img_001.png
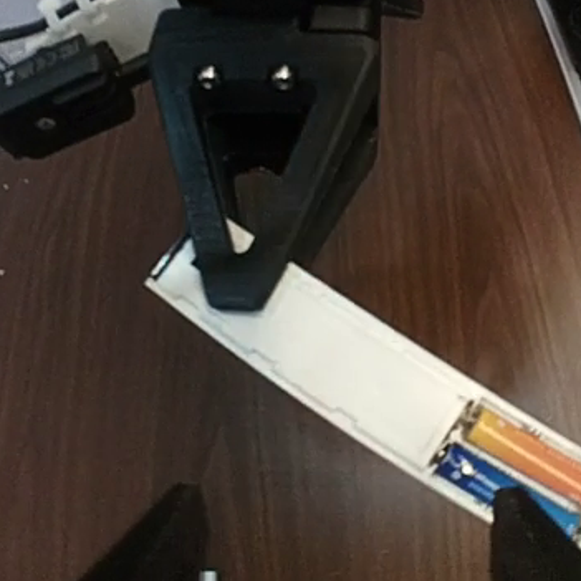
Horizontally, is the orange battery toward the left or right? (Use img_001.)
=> right
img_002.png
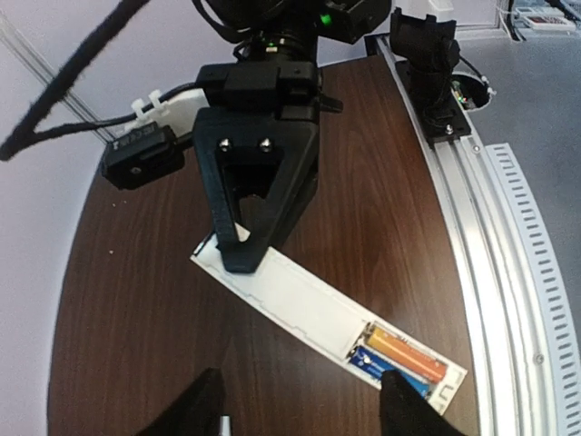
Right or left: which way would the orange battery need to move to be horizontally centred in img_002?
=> left
